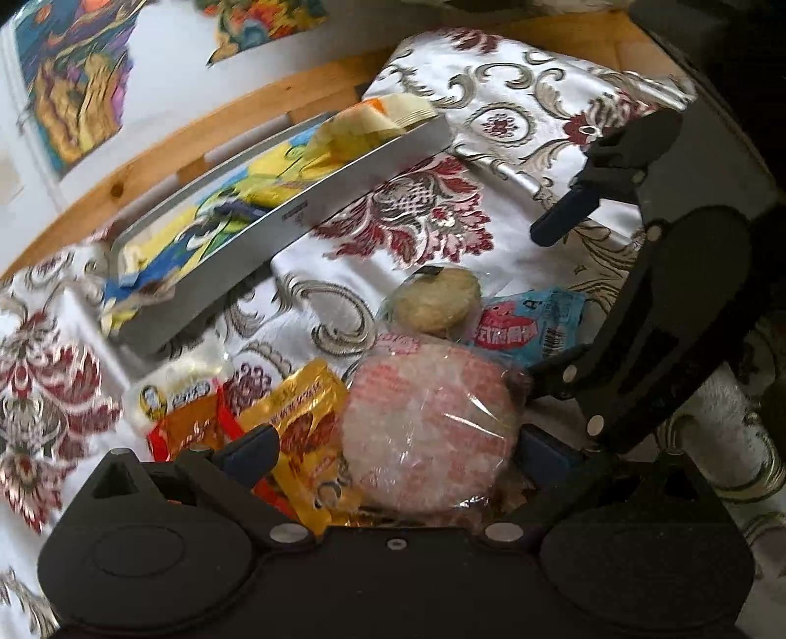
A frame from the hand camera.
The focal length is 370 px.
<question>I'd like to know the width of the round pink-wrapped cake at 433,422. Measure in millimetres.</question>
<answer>About 71 mm</answer>
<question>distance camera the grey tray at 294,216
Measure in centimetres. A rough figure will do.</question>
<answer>About 27 cm</answer>
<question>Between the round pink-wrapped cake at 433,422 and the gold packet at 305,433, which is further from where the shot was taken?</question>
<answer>The gold packet</answer>
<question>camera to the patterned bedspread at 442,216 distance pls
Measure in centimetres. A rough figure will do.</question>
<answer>About 28 cm</answer>
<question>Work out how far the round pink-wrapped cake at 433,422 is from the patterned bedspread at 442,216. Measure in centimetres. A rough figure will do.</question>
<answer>About 19 cm</answer>
